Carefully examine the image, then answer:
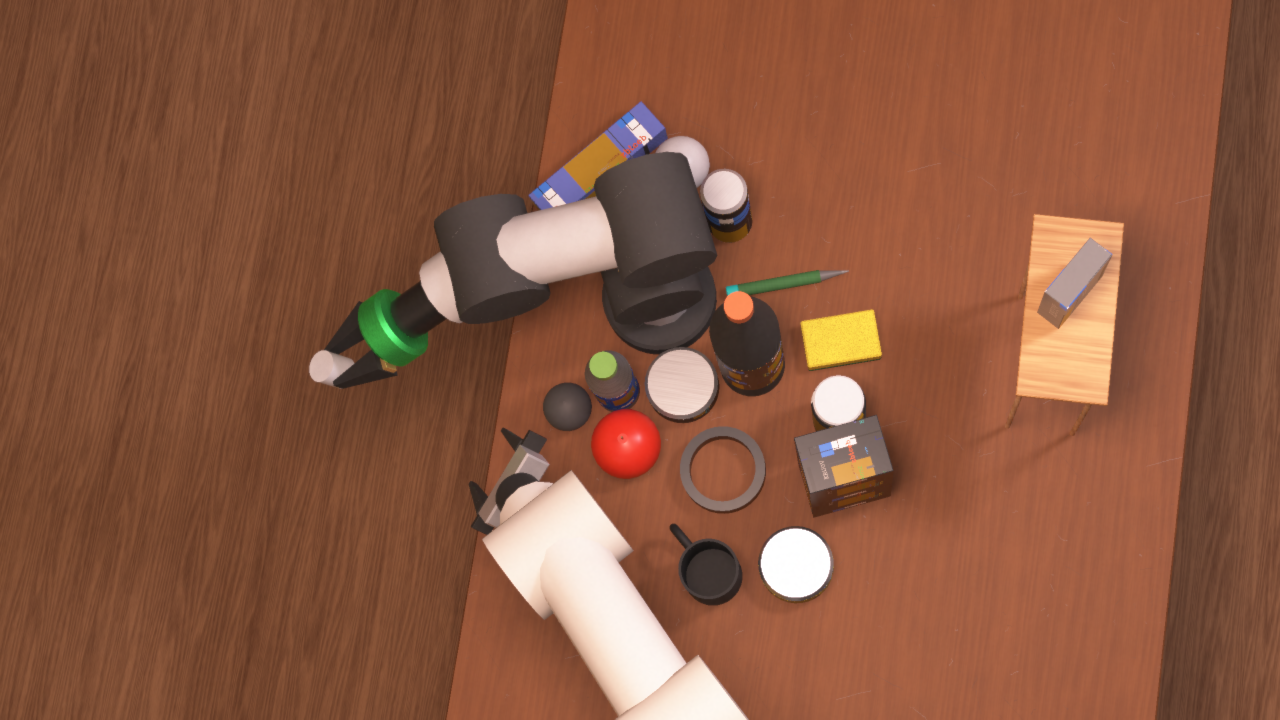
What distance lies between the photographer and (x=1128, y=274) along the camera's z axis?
8.061 ft

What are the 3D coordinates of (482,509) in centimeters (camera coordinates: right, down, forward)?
(-16.6, 15.7, 223.6)

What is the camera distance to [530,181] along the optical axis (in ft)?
10.670

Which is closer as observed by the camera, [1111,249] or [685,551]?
[1111,249]

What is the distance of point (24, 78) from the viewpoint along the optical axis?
3371 mm

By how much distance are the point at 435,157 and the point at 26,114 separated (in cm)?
66.5

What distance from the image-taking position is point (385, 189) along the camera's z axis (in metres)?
3.273

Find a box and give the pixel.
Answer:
(1074, 283)

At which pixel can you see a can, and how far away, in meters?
(726,205), 2.383 meters

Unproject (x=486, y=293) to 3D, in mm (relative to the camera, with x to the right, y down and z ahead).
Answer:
(-161, -70, 2225)

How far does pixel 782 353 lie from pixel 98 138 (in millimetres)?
1424

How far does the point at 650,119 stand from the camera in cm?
251.0

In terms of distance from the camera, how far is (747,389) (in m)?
2.430

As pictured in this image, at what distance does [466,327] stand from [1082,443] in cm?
111.3

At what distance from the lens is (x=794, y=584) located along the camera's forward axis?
2387 mm

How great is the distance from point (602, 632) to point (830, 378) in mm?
511

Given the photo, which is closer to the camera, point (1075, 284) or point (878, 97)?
point (1075, 284)

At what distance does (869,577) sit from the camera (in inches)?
95.09

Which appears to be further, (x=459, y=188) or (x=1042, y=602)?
(x=459, y=188)
